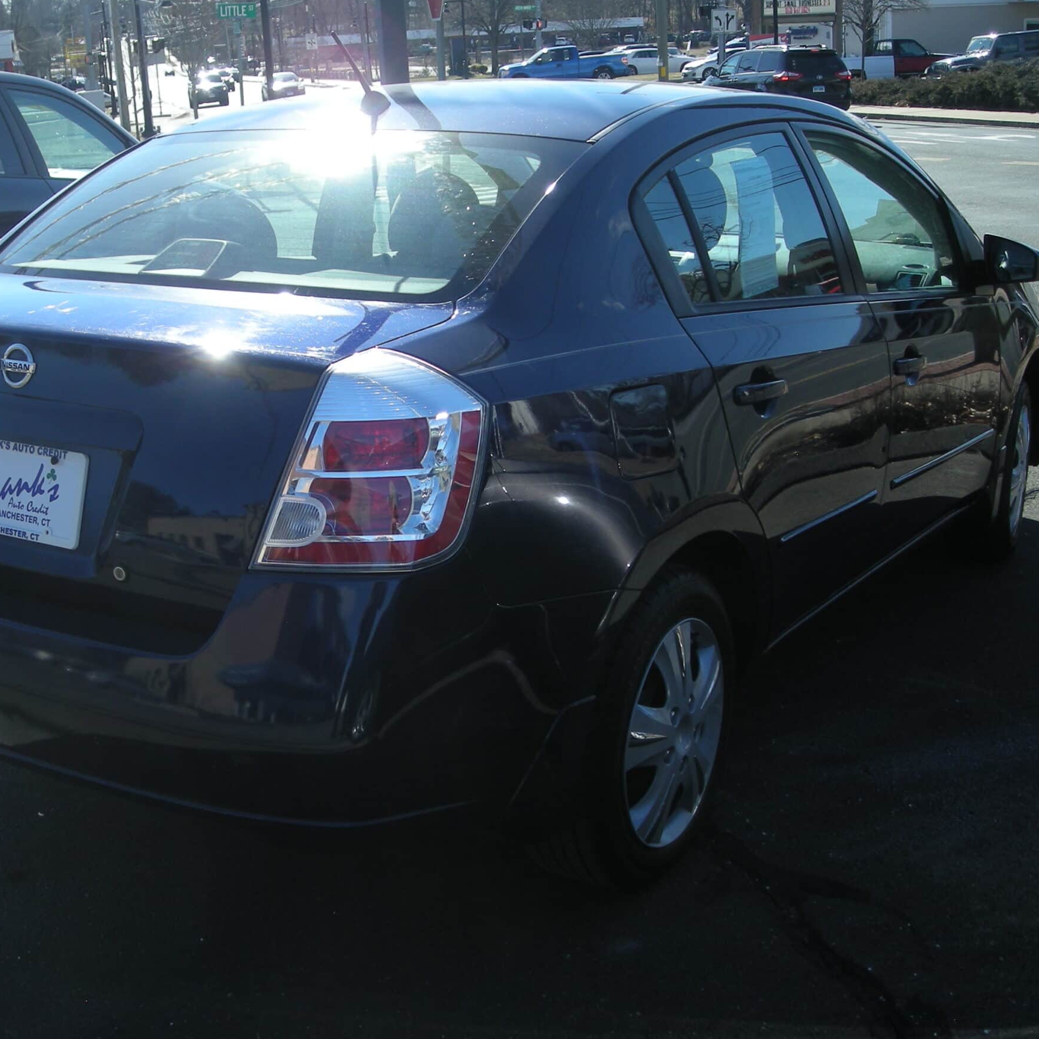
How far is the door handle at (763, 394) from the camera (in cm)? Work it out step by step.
Endpoints: (732, 397), (787, 389)
Physical span ≈ 10.8 cm
Apparent span = √((787 - 732)² + (397 - 389)²) = 56 px
Focal length ≈ 1530 px
Distance = focal length × physical span / apparent span = 1530 × 10.8 / 56 = 295.1 cm
